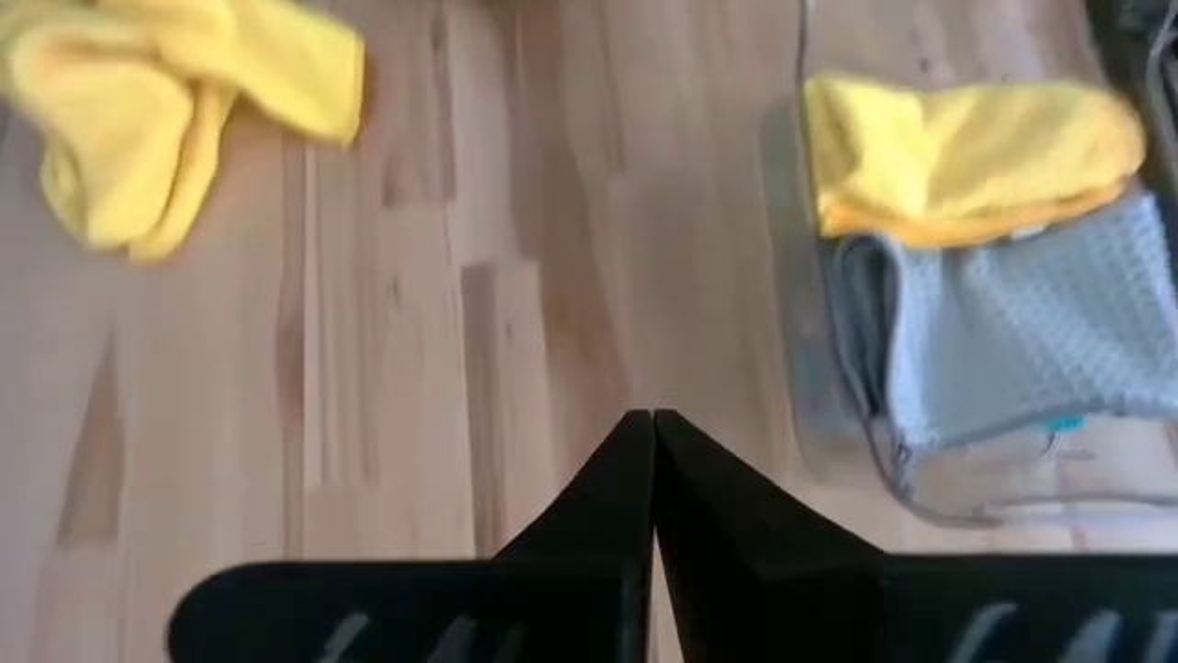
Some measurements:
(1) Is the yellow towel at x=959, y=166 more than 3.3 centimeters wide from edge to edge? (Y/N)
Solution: Y
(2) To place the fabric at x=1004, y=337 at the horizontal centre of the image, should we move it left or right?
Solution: left
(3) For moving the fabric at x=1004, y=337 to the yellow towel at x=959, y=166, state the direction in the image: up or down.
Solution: up
